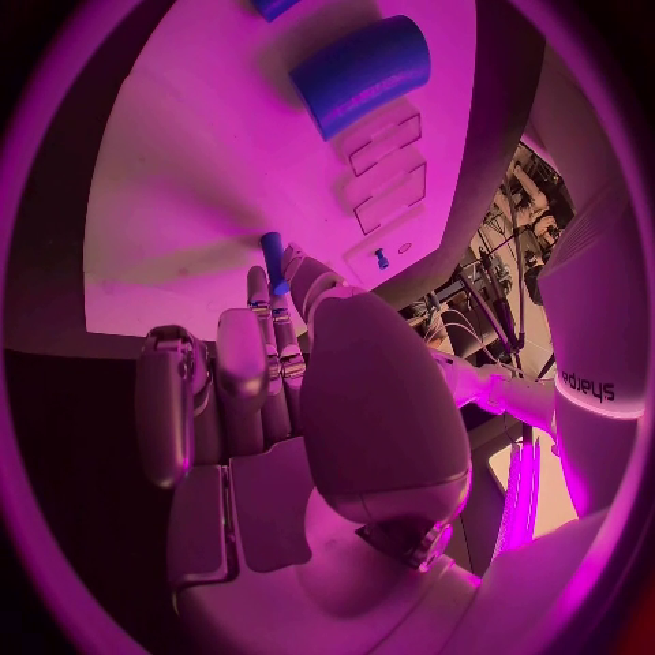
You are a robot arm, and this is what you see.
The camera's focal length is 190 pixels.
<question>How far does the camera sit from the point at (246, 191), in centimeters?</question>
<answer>10.2</answer>
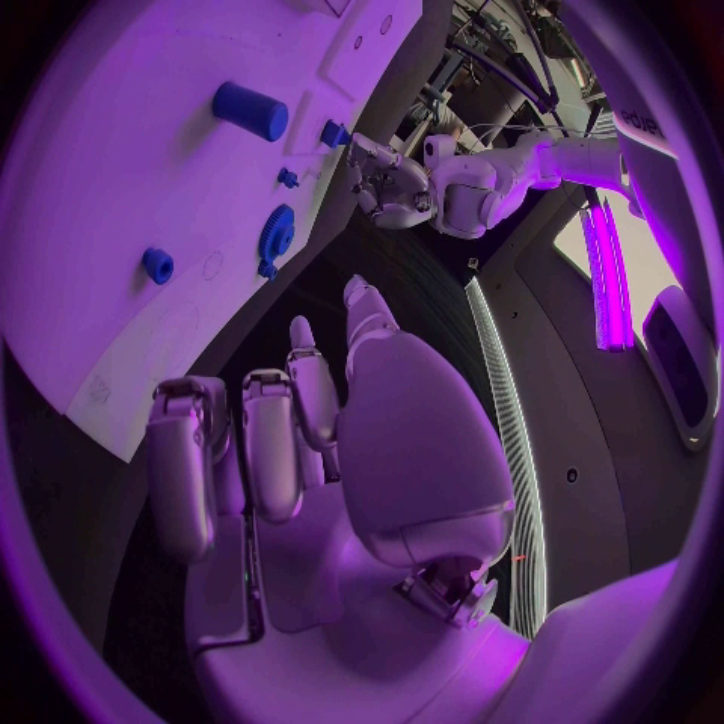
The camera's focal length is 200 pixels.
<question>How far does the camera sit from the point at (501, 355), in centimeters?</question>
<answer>172.2</answer>
